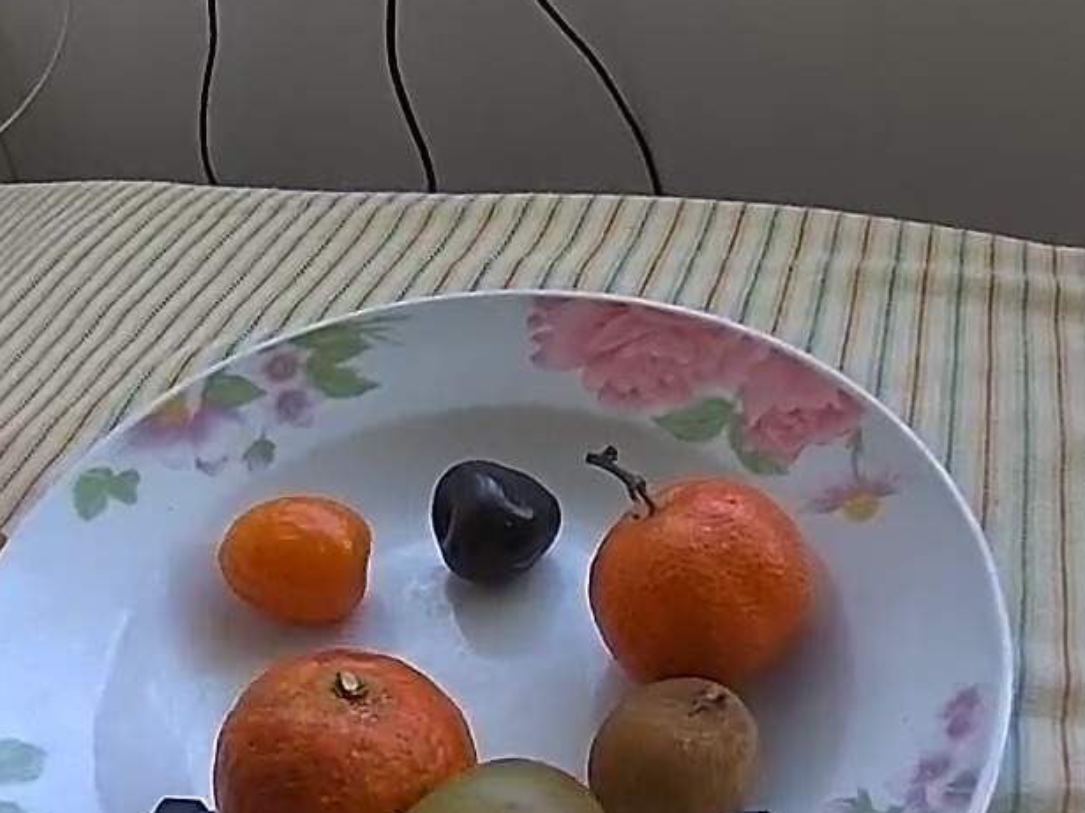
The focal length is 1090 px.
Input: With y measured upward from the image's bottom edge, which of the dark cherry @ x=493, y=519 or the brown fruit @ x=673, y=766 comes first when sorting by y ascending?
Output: The brown fruit
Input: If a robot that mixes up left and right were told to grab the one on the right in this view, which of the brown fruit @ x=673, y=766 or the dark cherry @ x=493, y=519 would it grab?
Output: The dark cherry
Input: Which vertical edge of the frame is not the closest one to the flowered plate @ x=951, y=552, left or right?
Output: Left
